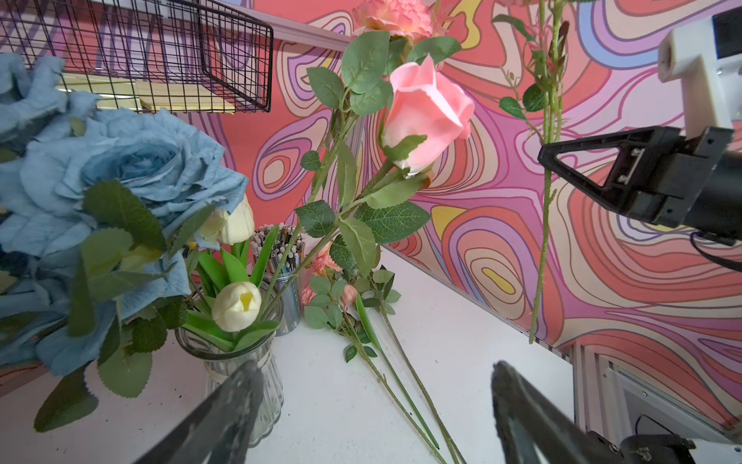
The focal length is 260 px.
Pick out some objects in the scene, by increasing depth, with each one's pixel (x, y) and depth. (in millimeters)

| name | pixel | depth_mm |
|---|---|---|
| white artificial tulip | [237, 306] | 179 |
| white artificial tulip | [239, 226] | 235 |
| clear glass vase | [219, 365] | 262 |
| pink artificial rose | [348, 299] | 560 |

